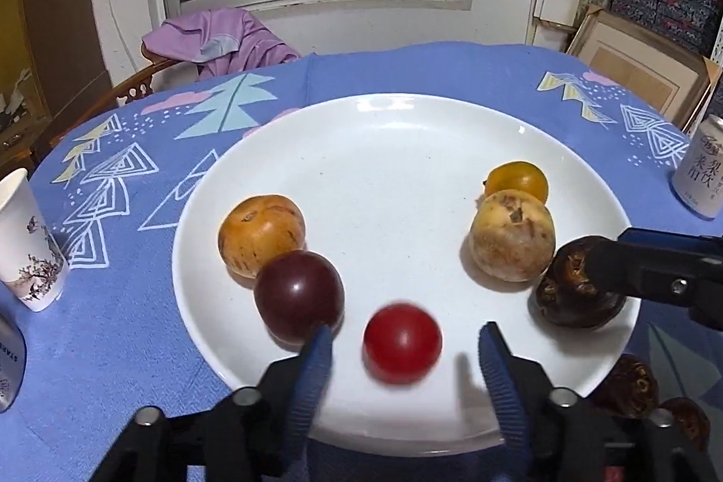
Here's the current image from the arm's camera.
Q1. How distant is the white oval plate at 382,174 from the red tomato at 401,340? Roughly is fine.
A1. Estimated: 15 centimeters.

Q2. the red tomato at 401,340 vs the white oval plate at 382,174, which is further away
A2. The white oval plate, I'd say.

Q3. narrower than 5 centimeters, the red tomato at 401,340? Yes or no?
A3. yes

